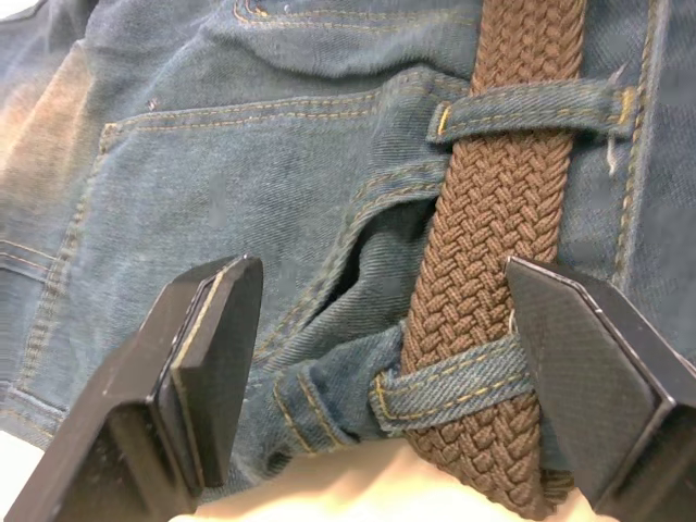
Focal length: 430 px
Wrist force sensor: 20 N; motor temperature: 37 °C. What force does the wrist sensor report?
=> 20 N
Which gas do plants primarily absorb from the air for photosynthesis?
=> Carbon dioxide
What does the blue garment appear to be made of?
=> The blue garment appears to be made of denim.
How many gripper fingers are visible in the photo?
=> Two gripper fingers are visible.
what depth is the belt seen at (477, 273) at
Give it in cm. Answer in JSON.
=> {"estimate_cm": 10.4}
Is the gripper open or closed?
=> It is open.
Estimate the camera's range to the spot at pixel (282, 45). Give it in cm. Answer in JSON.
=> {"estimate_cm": 17.9}
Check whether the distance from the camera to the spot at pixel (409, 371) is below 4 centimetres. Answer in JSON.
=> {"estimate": false}
